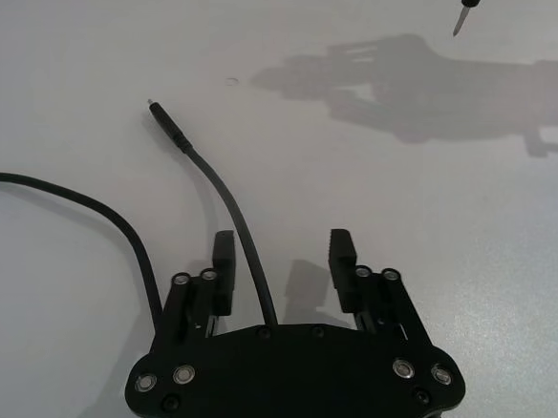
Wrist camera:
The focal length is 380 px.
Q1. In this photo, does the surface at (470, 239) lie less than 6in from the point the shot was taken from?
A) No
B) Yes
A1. A) No

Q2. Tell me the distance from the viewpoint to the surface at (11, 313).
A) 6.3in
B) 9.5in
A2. A) 6.3in

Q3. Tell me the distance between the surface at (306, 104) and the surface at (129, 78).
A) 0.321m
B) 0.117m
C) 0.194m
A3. B) 0.117m

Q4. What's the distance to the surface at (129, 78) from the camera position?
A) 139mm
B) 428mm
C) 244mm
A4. C) 244mm

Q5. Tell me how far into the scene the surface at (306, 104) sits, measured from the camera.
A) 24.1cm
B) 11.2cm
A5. A) 24.1cm

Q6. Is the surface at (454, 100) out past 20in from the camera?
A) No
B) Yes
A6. A) No

